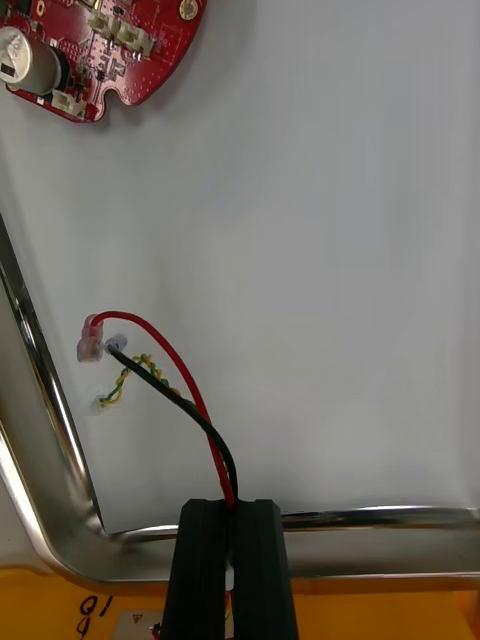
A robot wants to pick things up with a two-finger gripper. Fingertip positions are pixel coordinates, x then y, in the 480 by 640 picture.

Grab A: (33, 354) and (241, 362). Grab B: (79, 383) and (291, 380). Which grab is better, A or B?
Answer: B

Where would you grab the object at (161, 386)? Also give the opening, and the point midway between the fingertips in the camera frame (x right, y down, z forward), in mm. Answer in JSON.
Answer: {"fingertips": [[158, 342], [170, 420]], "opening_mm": 35, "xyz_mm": [-26, 25, 154]}

